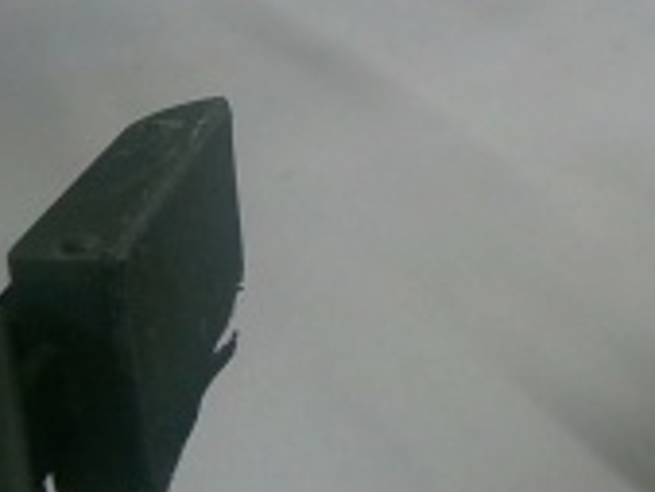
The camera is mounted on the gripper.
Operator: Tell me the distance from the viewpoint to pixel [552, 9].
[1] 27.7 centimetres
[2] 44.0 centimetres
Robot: 1
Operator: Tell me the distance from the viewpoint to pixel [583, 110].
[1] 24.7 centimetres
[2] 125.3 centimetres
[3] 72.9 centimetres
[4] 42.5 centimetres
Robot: 1
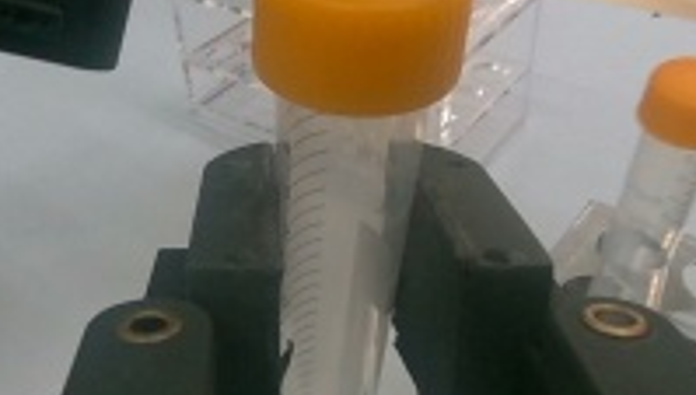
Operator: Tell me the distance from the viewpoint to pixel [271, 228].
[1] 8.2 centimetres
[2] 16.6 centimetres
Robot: 1
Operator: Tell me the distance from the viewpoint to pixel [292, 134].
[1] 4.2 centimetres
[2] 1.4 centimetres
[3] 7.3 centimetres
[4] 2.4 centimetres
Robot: 3
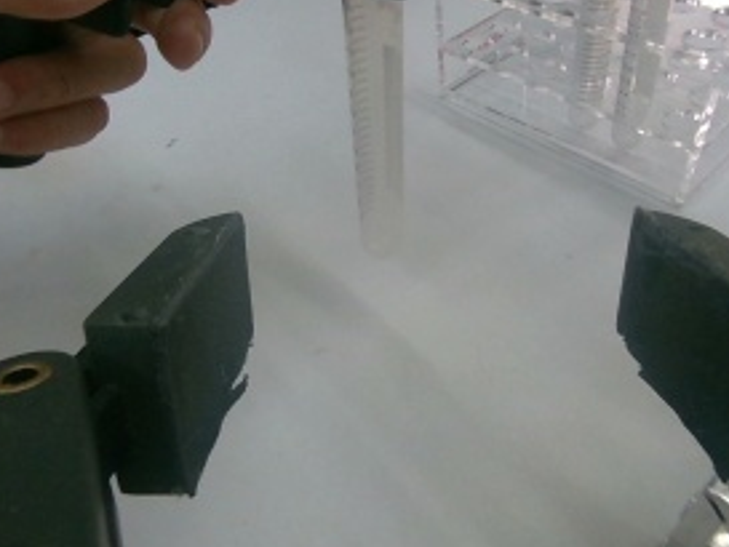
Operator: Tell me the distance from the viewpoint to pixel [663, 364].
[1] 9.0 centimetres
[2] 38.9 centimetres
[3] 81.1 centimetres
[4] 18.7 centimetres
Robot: 1
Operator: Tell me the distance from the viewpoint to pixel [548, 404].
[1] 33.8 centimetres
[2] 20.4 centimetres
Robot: 2
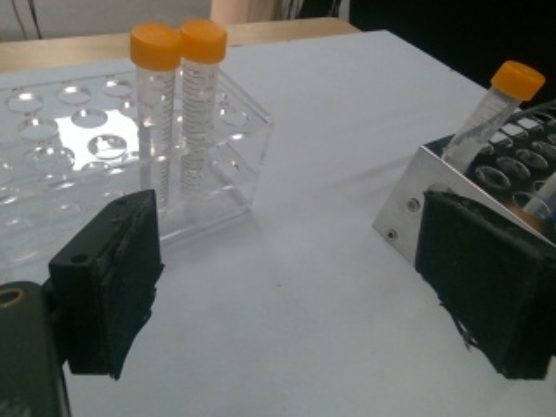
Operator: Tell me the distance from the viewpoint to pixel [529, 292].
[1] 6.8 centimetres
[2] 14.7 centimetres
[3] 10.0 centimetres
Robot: 1
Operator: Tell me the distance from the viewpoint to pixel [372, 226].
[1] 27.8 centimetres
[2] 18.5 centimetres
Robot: 1
